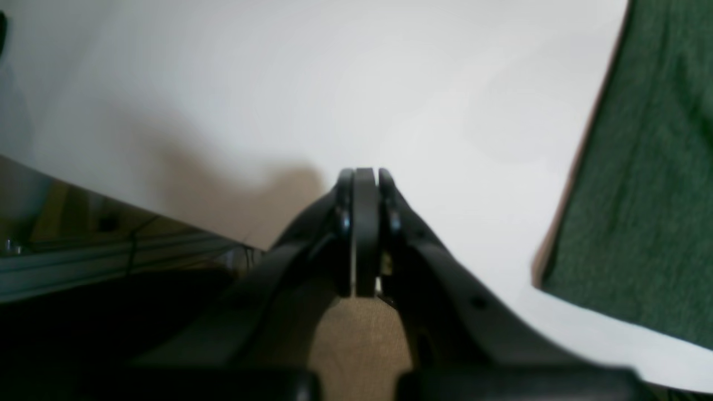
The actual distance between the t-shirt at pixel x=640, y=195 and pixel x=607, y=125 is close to 0.034 m.
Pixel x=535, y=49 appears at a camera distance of 0.145 m.
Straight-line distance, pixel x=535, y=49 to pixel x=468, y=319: 0.145 m.
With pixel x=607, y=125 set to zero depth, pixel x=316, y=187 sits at 0.050 m.
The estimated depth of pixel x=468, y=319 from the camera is 0.058 m.
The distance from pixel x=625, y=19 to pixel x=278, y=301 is 0.184 m.
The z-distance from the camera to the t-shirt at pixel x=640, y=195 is 0.130 m.
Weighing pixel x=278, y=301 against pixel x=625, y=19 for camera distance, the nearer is pixel x=278, y=301.
